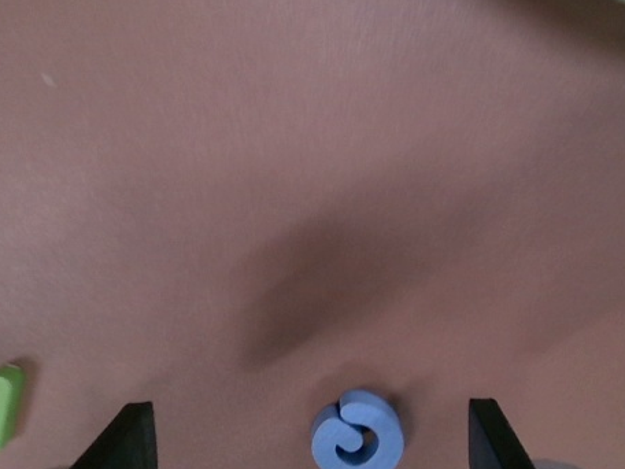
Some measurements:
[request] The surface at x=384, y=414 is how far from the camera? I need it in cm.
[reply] 18.3 centimeters
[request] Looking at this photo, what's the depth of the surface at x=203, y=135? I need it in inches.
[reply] 6.7 inches
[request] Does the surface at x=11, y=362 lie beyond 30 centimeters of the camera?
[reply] no
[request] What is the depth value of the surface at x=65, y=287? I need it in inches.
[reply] 7.2 inches
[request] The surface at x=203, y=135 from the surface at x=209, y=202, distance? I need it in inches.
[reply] 0.9 inches
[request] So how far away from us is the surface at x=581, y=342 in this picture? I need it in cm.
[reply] 18.1 centimeters
